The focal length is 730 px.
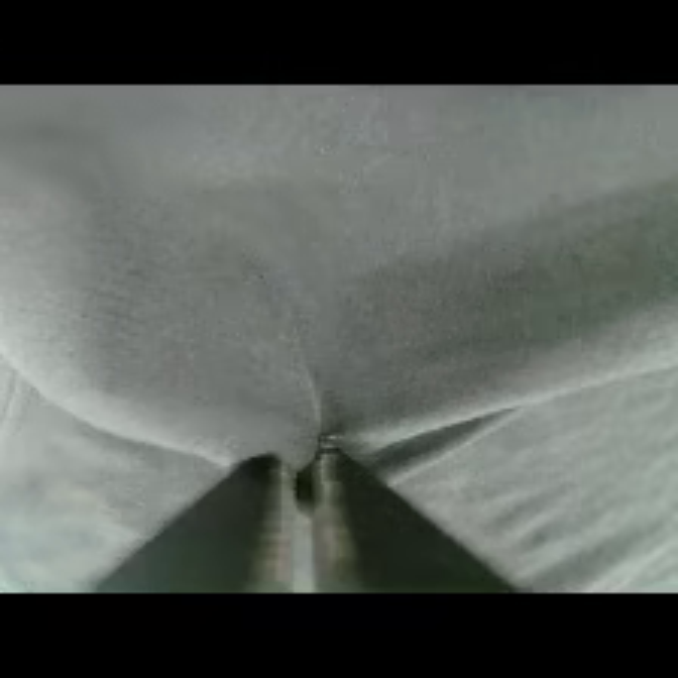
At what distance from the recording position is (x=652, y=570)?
33.4 centimetres

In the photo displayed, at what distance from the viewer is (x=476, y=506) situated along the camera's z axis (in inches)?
10.72

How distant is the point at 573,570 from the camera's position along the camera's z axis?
0.32 meters

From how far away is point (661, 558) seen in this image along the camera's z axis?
0.33m

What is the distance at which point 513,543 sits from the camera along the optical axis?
0.962 feet

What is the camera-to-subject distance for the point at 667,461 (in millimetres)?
280
